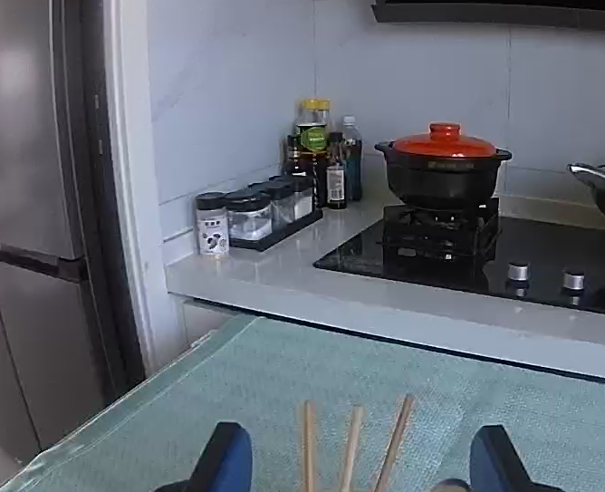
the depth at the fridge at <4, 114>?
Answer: 103.1 cm
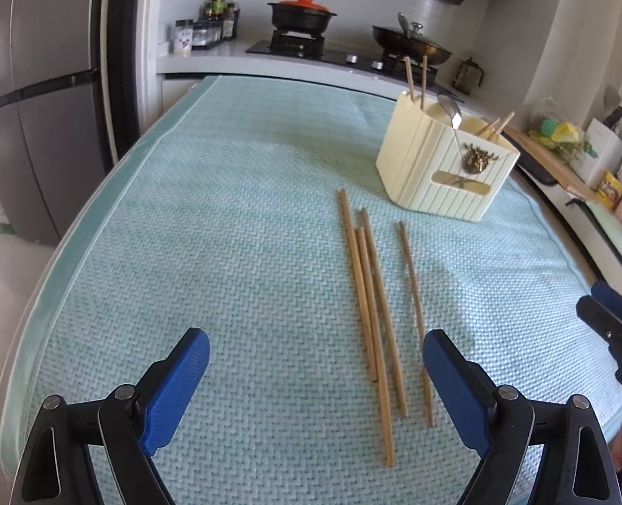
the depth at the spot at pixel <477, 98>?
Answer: 103.7 cm
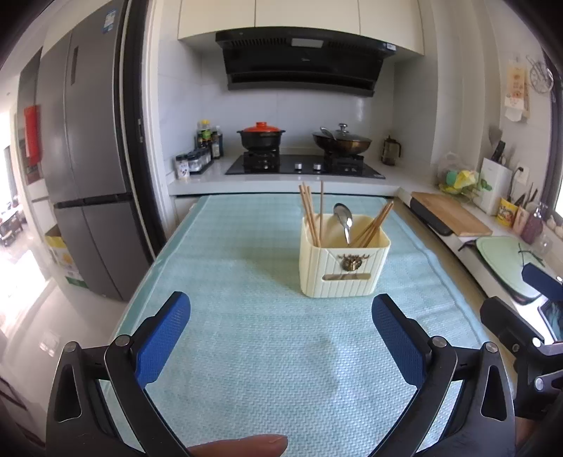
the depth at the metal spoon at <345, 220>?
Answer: 44.8 cm
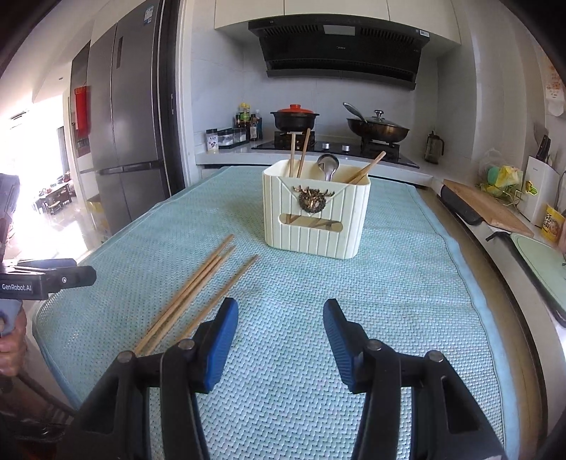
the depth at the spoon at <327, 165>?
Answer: 37.2 cm
